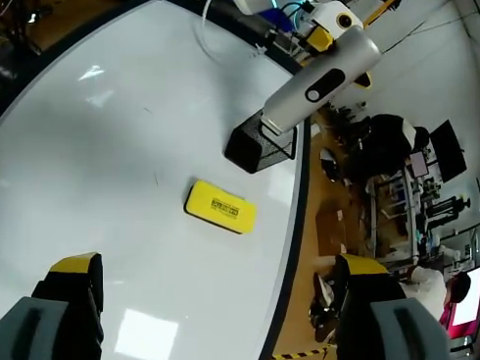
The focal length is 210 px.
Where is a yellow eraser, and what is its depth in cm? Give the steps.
Location: (210, 203)
Opposite edges: (216, 223), (228, 193)
Size in pixels = √((228 − 216)² + (223 − 193)²) = 32 px
Real size ≈ 4.9 cm
Distance from the camera = focal length × real size / size in pixels = 210 × 4.9 / 32 = 32.2 cm
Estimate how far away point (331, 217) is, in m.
1.40
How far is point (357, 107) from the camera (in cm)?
230.6
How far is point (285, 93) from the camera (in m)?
0.24
